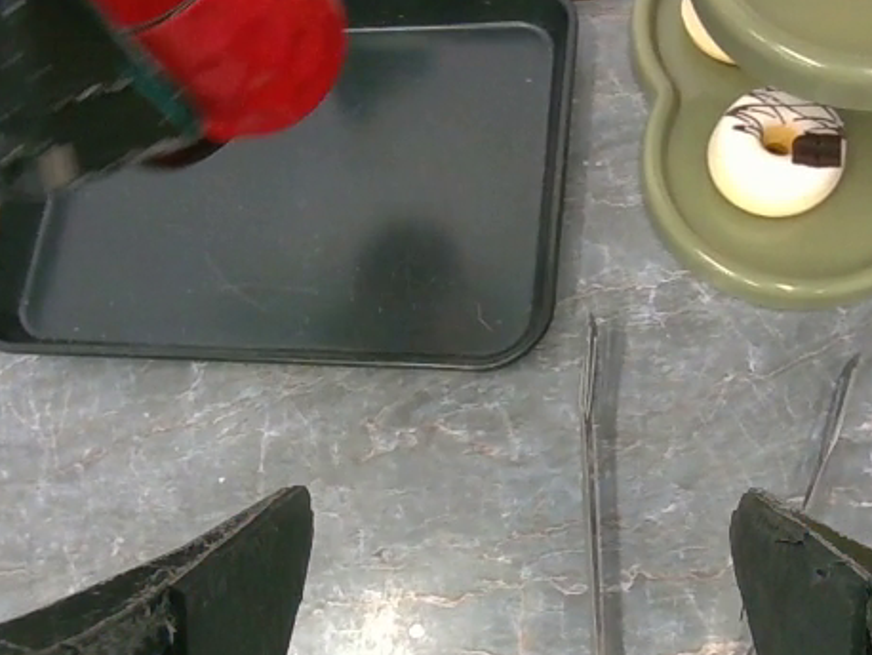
Hand placement for shoving the white iced doughnut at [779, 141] toward the gripper: left or right side of it, from the camera's view?
A. left
B. right
B

Does moving the white iced doughnut rightward, as the camera sees it, eat into the gap between it and the red mug?
A. yes
B. no
B

If the two were slid sideways, each keeping its distance from the camera, until they overlapped in the picture, which of the white iced doughnut or the red mug would be on top?
A. the red mug
B. the white iced doughnut
A

A robot reported the red mug as the less distant object compared with the white iced doughnut. Was that report accurate?
A. yes
B. no
A

